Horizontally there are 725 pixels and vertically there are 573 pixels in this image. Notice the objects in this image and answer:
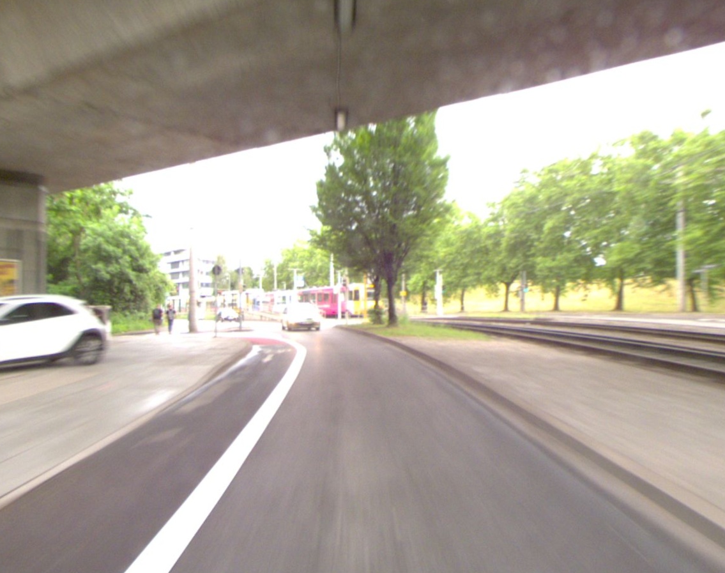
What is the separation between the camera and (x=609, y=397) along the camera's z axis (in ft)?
27.6

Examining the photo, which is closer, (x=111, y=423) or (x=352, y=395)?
(x=111, y=423)

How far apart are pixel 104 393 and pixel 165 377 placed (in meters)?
1.97

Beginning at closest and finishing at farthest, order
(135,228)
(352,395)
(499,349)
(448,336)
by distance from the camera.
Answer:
(352,395) < (499,349) < (448,336) < (135,228)

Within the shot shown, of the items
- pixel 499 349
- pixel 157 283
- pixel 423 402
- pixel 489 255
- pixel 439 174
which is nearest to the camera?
pixel 423 402

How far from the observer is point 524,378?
10.2 meters

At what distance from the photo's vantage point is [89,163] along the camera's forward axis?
20030 millimetres

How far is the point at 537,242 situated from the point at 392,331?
118 feet

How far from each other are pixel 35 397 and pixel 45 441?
3.09m

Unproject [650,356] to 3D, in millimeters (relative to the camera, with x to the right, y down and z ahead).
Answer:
(7290, 1774, 14696)

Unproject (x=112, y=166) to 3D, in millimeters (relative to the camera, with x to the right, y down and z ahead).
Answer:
(-8846, -4219, 20612)

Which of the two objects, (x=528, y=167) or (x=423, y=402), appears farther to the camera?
(x=528, y=167)

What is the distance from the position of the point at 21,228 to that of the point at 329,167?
469 inches

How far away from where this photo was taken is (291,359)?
15.3 m

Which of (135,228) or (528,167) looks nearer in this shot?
(135,228)

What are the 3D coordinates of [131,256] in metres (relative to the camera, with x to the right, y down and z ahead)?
(-17.25, -2.20, 43.40)

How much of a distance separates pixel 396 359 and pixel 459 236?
5858 centimetres

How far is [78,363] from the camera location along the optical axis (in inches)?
489

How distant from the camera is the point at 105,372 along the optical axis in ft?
40.3

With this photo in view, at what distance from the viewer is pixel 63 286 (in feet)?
142

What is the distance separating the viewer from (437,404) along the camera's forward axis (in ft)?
28.5

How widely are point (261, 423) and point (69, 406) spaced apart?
10.1 feet

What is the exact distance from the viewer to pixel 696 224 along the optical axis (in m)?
35.9
